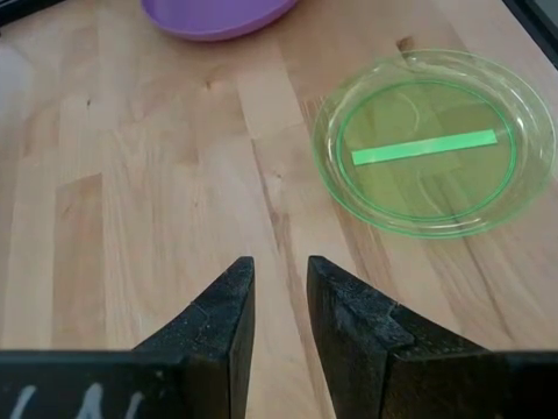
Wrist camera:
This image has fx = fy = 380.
1. is the green plate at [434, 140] left of the jaws
Nope
